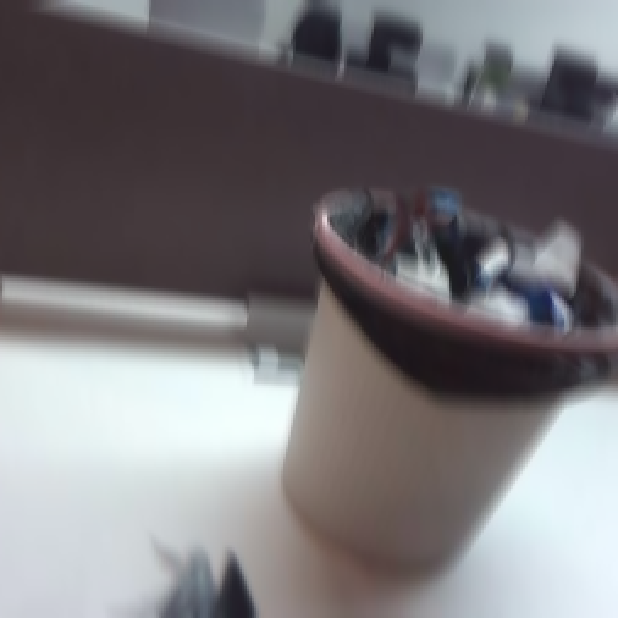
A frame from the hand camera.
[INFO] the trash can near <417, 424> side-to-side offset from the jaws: Right by 0.107 meters.
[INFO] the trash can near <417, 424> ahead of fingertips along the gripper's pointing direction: 0.297 meters.
